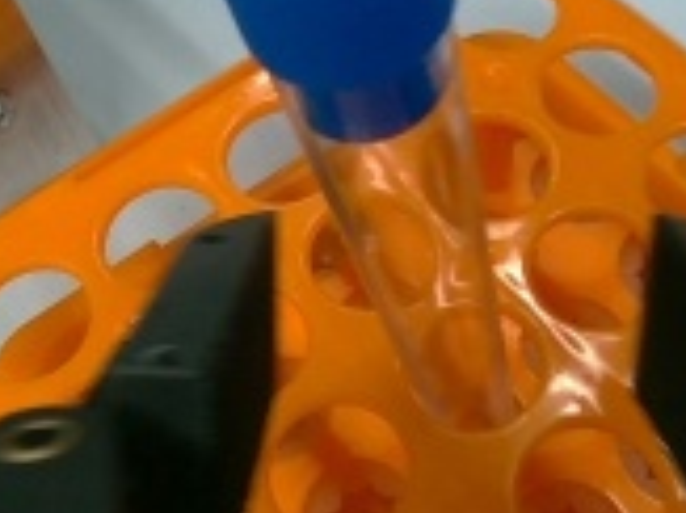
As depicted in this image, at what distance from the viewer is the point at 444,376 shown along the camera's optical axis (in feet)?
0.369

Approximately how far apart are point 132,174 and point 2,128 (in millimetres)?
44

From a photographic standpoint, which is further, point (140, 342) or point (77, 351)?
point (77, 351)

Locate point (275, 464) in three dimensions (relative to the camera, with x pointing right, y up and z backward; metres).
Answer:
(-0.009, -0.027, -0.121)

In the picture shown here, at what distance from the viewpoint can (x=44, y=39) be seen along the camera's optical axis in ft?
0.743

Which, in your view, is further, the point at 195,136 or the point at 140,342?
the point at 195,136

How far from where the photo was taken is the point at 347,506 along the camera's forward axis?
120 millimetres

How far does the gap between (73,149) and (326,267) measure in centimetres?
7.9

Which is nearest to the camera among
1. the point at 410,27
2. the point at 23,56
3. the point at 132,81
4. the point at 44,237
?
the point at 410,27

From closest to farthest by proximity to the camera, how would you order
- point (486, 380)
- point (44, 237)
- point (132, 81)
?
point (486, 380), point (44, 237), point (132, 81)

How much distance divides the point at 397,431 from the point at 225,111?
0.059 metres

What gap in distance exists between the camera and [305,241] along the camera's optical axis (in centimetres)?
13.4

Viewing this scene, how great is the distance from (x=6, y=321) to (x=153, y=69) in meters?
0.095

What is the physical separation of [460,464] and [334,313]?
0.027m

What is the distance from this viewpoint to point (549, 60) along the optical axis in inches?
5.71

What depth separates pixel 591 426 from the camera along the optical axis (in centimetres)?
11.8

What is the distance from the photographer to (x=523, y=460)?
0.383 feet

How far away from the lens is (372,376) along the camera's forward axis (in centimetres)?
12.4

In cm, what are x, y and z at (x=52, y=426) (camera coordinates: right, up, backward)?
(-2.0, -1.2, -6.5)

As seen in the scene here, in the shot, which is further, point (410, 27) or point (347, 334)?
point (347, 334)

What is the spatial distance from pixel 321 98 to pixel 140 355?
0.079 ft

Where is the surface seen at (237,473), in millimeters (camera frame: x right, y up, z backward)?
(-9, -18, -76)

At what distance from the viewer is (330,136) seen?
2.67 inches
